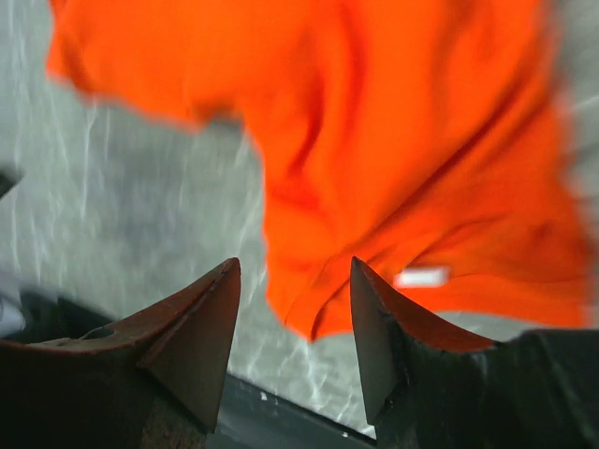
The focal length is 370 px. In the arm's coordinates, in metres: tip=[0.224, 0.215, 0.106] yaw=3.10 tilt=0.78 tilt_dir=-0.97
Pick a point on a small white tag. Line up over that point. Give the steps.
Small white tag: at (413, 278)
Going straight down, the gripper lands at: (351, 233)
Error right in the image ≈ 0.027 m
Error up in the image ≈ -0.031 m
Image right, in the arm's axes = (cos(yaw), sin(yaw)) = (cos(3.10), sin(3.10)) = (-0.999, 0.042)
Image up, in the arm's axes = (-sin(yaw), cos(yaw)) = (-0.042, -0.999)
Move = error right * image right + error up * image up = 0.027 * (-0.999, 0.042) + (-0.031) * (-0.042, -0.999) = (-0.026, 0.032) m
Target = tip + move = (0.224, 0.215) + (-0.026, 0.032) = (0.198, 0.247) m
Distance to move = sqrt((-0.026)^2 + 0.032^2) = 0.041 m
Lined up to begin with (within 0.02 m)? 0.041 >= 0.02, so no
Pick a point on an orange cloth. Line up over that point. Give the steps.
Orange cloth: at (404, 122)
Going straight down, the gripper lands at: (351, 233)
Error right in the image ≈ 0.021 m
Error up in the image ≈ 0.057 m
Image right, in the arm's axes = (cos(yaw), sin(yaw)) = (cos(3.10), sin(3.10)) = (-0.999, 0.042)
Image up, in the arm's axes = (-sin(yaw), cos(yaw)) = (-0.042, -0.999)
Move = error right * image right + error up * image up = 0.021 * (-0.999, 0.042) + 0.057 * (-0.042, -0.999) = (-0.023, -0.056) m
Target = tip + move = (0.224, 0.215) + (-0.023, -0.056) = (0.201, 0.159) m
Distance to move = sqrt((-0.023)^2 + (-0.056)^2) = 0.061 m
Lined up to begin with (within 0.02 m)? 0.061 >= 0.02, so no
